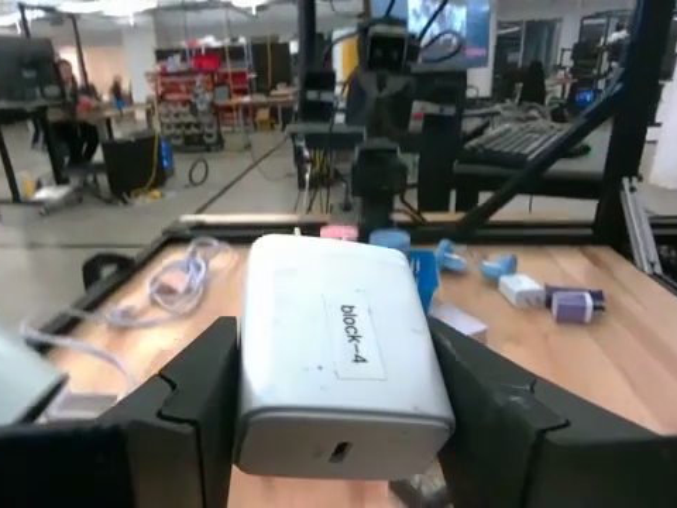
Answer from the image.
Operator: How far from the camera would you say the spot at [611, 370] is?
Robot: Around 44.4 cm
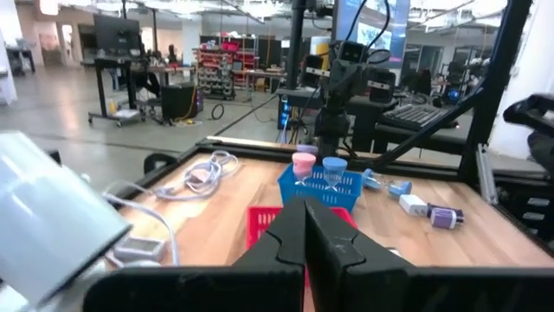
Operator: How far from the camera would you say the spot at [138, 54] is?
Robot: Around 372.3 cm
